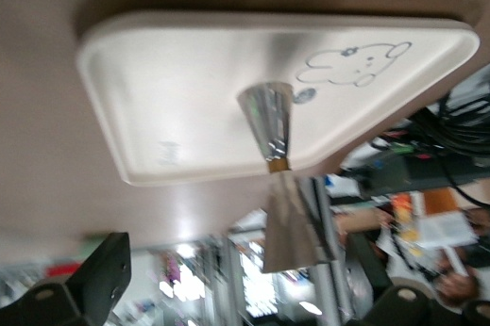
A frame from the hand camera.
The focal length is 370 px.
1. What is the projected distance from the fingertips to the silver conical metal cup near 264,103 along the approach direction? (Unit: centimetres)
8.8
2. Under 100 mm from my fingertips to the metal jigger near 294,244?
Yes
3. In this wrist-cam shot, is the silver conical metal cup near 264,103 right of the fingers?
Yes
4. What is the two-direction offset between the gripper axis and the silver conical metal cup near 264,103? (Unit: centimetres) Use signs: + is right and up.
[1.3, 6.4]
